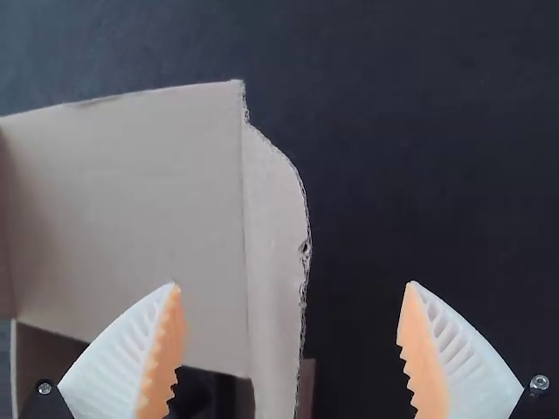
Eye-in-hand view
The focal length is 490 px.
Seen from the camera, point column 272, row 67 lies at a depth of 33.2 cm.
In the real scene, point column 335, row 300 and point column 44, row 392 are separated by 21.6 cm, point to point.
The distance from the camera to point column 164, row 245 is 20.3 cm.
